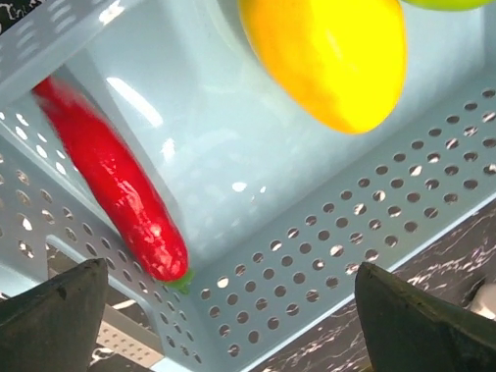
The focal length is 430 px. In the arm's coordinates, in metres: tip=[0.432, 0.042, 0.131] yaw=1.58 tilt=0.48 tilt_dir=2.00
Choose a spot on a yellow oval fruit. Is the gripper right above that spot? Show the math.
Yellow oval fruit: at (322, 45)
Going straight down, the gripper lands at: (143, 136)
Gap right in the image ~ 0.073 m
Gap up in the image ~ 0.051 m
Image right, in the arm's axes = (cos(yaw), sin(yaw)) = (cos(1.58), sin(1.58)) = (-0.009, 1.000)
Image up, in the arm's axes = (-sin(yaw), cos(yaw)) = (-1.000, -0.009)
Move = gap right * image right + gap up * image up = 0.073 * (-0.009, 1.000) + 0.051 * (-1.000, -0.009) = (-0.052, 0.073) m
New position = tip + move = (0.432, 0.042) + (-0.052, 0.073) = (0.380, 0.115) m
Distance to move = sqrt((-0.052)**2 + 0.073**2) = 0.090 m
Lined up (within 0.02 m)? 0.090 >= 0.02, so no
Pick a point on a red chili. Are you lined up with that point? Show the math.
Red chili: at (113, 178)
Going straight down, the gripper lands at: (143, 136)
Gap right in the image ~ -0.023 m
Gap up in the image ~ -0.003 m
Image right, in the arm's axes = (cos(yaw), sin(yaw)) = (cos(1.58), sin(1.58)) = (-0.009, 1.000)
Image up, in the arm's axes = (-sin(yaw), cos(yaw)) = (-1.000, -0.009)
Move = gap right * image right + gap up * image up = -0.023 * (-0.009, 1.000) + (-0.003) * (-1.000, -0.009) = (0.003, -0.023) m
New position = tip + move = (0.432, 0.042) + (0.003, -0.023) = (0.435, 0.019) m
Distance to move = sqrt(0.003**2 + (-0.023)**2) = 0.023 m
Lined up (within 0.02 m)? 0.023 >= 0.02, so no
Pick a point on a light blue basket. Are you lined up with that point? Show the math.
Light blue basket: at (376, 178)
Going straight down, the gripper lands at: (143, 136)
Gap right in the image ~ 0.149 m
Gap up in the image ~ -0.052 m
Image right, in the arm's axes = (cos(yaw), sin(yaw)) = (cos(1.58), sin(1.58)) = (-0.009, 1.000)
Image up, in the arm's axes = (-sin(yaw), cos(yaw)) = (-1.000, -0.009)
Move = gap right * image right + gap up * image up = 0.149 * (-0.009, 1.000) + (-0.052) * (-1.000, -0.009) = (0.051, 0.149) m
New position = tip + move = (0.432, 0.042) + (0.051, 0.149) = (0.483, 0.191) m
Distance to move = sqrt(0.051**2 + 0.149**2) = 0.157 m
Lined up (within 0.02 m)? 0.157 >= 0.02, so no
